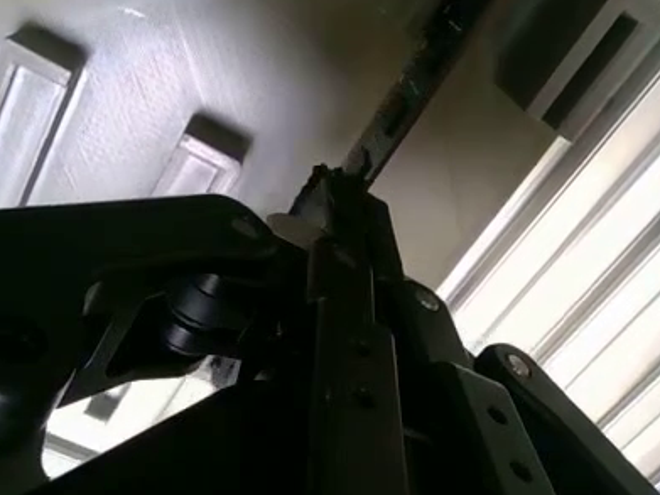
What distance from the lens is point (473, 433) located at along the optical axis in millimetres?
84

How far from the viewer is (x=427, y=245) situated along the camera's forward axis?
200 millimetres

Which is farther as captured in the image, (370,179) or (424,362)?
(370,179)

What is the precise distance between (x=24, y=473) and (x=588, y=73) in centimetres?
14.4

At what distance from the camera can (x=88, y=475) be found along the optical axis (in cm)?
6.6

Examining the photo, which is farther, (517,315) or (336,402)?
(517,315)

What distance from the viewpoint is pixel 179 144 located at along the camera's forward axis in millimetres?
172

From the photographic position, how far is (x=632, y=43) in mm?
151

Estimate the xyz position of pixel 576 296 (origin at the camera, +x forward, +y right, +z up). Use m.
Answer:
(0.220, 0.081, -0.016)

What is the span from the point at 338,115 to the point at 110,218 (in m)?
0.10

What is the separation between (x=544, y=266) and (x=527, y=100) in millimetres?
69

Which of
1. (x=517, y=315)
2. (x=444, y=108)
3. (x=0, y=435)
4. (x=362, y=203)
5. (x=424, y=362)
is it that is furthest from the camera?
(x=517, y=315)

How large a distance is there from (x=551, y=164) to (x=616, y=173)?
0.02m

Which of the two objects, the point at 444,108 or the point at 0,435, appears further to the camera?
the point at 444,108

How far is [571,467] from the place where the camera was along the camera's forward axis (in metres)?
0.10

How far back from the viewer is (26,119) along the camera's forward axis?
0.556 feet

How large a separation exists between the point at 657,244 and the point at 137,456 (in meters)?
0.19

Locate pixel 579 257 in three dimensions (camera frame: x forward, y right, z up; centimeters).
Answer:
(21.3, 7.9, -0.3)

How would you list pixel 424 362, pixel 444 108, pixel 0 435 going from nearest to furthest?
pixel 0 435 < pixel 424 362 < pixel 444 108

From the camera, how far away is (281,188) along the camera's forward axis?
7.42 inches

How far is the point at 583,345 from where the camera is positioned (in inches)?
9.05

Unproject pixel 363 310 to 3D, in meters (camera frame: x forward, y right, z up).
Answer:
(0.104, 0.005, -0.010)

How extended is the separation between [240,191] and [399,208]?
0.05 meters
